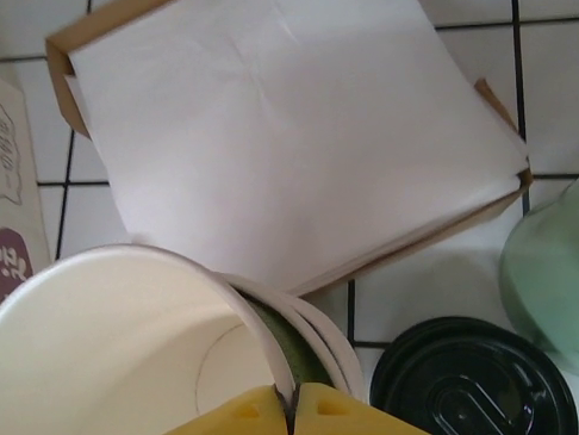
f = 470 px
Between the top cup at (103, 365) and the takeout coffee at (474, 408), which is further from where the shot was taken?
Probably the takeout coffee.
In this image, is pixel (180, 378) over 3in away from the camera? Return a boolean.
true
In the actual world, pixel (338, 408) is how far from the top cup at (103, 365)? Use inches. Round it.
Around 3in, point to point.
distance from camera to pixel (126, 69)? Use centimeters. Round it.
Looks like 29cm.
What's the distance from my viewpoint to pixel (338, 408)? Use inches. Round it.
I'd say 3in.
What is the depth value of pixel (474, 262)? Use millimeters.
That's 271mm.
